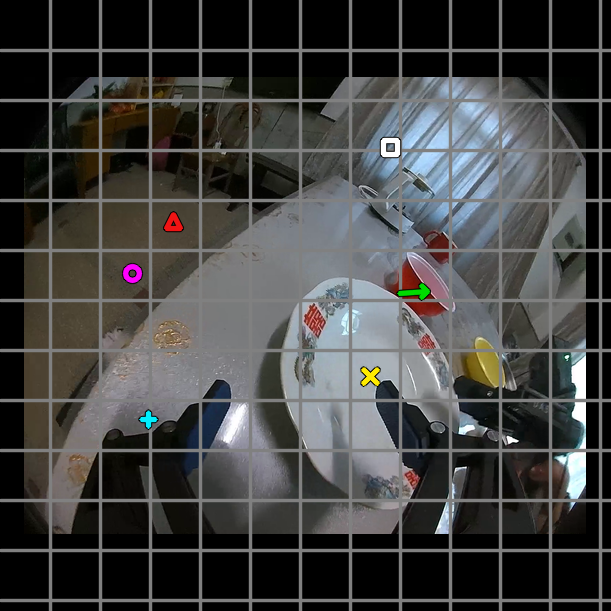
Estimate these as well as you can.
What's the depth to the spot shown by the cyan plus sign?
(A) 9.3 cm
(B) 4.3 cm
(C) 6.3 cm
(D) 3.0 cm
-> (A) 9.3 cm
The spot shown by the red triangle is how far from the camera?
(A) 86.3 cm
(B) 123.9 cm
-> (B) 123.9 cm
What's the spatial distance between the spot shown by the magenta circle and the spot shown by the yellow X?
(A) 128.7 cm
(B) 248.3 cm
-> (A) 128.7 cm
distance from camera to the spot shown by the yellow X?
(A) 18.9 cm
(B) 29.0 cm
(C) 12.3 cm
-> (A) 18.9 cm
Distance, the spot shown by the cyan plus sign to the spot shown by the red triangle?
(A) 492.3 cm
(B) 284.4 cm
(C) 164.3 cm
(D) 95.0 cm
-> (C) 164.3 cm
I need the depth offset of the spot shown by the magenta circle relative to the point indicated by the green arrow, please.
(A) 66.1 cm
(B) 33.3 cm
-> (A) 66.1 cm
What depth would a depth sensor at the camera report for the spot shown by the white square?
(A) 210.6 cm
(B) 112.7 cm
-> (B) 112.7 cm
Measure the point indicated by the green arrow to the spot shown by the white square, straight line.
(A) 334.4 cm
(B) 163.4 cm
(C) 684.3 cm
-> (B) 163.4 cm
